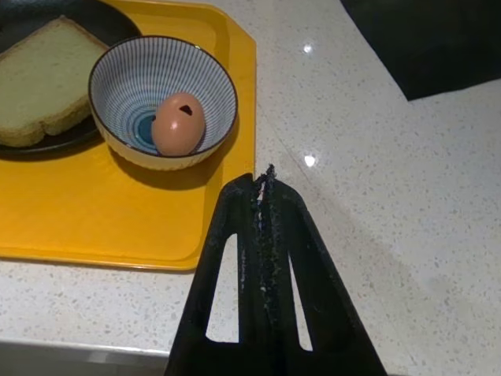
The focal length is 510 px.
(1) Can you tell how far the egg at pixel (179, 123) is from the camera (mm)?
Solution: 363
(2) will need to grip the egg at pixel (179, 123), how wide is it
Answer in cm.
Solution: 3.8
